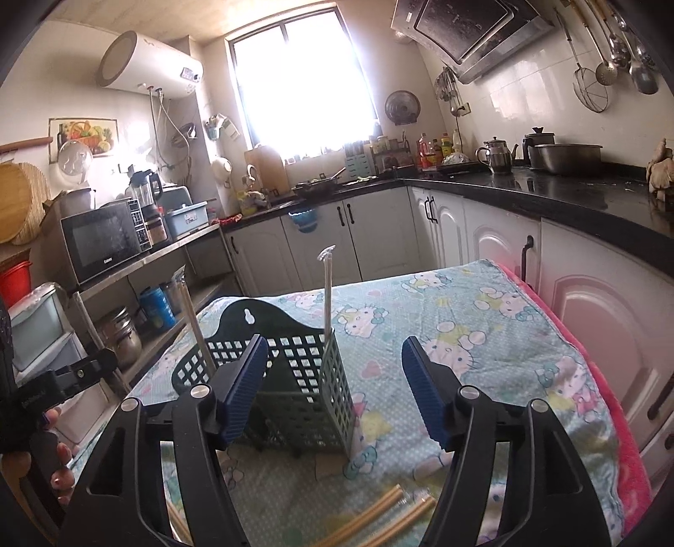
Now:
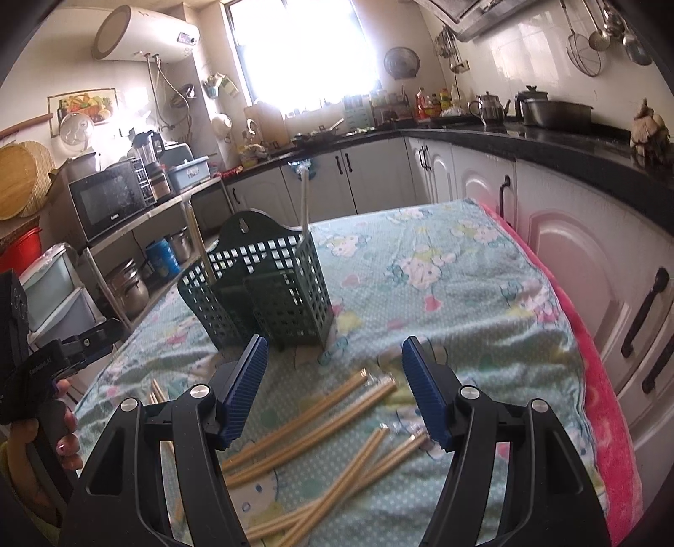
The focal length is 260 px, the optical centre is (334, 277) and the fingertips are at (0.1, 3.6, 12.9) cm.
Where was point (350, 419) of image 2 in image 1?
[386, 540]
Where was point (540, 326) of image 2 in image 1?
[581, 418]
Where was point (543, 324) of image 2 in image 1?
[583, 415]
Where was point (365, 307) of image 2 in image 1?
[391, 406]
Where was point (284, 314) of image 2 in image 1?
[298, 419]
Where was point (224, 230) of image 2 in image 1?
[226, 317]
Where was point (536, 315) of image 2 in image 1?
[575, 404]
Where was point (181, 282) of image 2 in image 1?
[176, 376]
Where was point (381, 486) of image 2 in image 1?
out of view
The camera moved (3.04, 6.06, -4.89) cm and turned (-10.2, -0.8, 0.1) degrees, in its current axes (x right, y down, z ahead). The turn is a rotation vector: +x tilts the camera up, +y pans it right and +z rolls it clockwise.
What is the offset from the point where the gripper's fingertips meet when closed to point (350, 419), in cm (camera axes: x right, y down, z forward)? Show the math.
In image 1: (386, 540)
Lens distortion: too large to triangulate
Estimated depth ≈ 20.6 cm
Right of the camera ≈ 1.4 cm
Down from the camera ≈ 12.7 cm
From the fingertips = (right, down, depth) - fingertips = (1.4, 12.7, 20.6) - (0.1, 3.6, 12.9) = (1.3, 9.1, 7.7) cm
Would closing now pinch that exact spot? no
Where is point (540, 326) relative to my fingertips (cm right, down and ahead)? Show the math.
In image 1: (581, 418)
Lens distortion: too large to triangulate
Estimated depth ≈ 19.8 cm
Right of the camera ≈ 20.9 cm
Down from the camera ≈ 5.0 cm
From the fingertips = (right, down, depth) - fingertips = (20.9, 5.0, 19.8) - (0.1, 3.6, 12.9) = (20.8, 1.4, 6.9) cm
Would closing now pinch that exact spot? no
